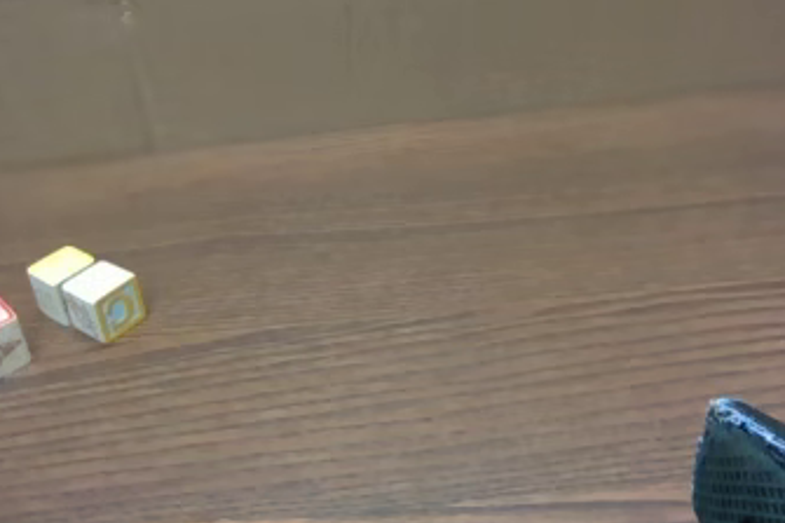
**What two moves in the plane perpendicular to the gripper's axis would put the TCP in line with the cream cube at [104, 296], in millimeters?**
120 to the left and 165 down

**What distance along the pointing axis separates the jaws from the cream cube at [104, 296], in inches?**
10.6

